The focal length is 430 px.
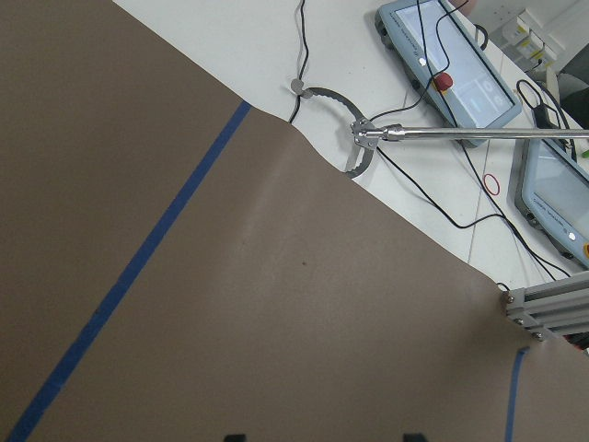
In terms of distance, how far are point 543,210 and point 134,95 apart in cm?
72.0

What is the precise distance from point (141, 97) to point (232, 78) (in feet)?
0.716

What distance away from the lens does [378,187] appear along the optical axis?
622mm

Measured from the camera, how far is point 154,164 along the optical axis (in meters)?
0.348

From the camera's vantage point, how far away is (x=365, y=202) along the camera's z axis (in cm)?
44.9

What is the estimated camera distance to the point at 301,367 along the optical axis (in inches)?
13.75

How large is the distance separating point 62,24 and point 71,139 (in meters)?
0.108

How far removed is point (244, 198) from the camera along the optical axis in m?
0.378

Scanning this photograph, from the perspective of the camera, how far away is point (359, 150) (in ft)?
2.047

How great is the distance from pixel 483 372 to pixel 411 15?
626 millimetres

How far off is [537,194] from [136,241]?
744 mm

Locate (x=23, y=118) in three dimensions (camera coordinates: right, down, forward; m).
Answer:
(-0.198, -0.077, 0.311)

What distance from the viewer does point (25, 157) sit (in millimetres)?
302

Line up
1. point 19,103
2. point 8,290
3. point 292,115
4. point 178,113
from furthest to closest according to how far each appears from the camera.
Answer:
1. point 292,115
2. point 178,113
3. point 19,103
4. point 8,290

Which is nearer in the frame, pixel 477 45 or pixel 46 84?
pixel 46 84

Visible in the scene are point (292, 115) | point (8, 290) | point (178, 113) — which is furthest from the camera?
point (292, 115)

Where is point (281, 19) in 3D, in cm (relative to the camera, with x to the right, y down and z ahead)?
(-2.1, -30.7, 64.6)

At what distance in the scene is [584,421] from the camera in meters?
0.499

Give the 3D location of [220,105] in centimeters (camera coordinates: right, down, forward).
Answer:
(-7.0, -11.0, 40.0)

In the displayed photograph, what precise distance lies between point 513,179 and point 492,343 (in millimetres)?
445

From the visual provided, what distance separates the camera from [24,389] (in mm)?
256

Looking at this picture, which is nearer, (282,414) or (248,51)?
(282,414)

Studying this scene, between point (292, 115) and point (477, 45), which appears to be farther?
point (477, 45)
